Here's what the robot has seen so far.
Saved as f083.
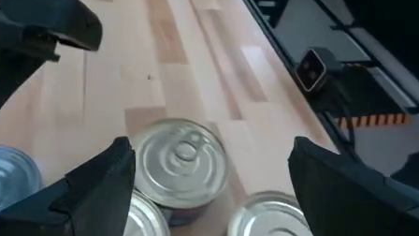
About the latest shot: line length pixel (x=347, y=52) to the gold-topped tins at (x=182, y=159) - 220.2 cm
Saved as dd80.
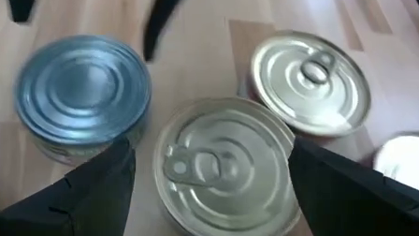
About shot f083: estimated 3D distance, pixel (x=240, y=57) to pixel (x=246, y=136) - 14.4 cm
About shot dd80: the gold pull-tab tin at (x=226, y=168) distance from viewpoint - 17.2 cm
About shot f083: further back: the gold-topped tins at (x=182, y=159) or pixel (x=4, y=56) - the gold-topped tins at (x=182, y=159)
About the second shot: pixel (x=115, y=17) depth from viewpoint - 25.6 cm
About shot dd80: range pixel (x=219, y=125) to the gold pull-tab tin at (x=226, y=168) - 2.6 cm
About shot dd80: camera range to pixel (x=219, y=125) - 18.2 cm
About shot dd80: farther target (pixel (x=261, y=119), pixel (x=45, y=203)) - pixel (x=261, y=119)
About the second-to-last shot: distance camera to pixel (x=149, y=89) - 35.5 cm
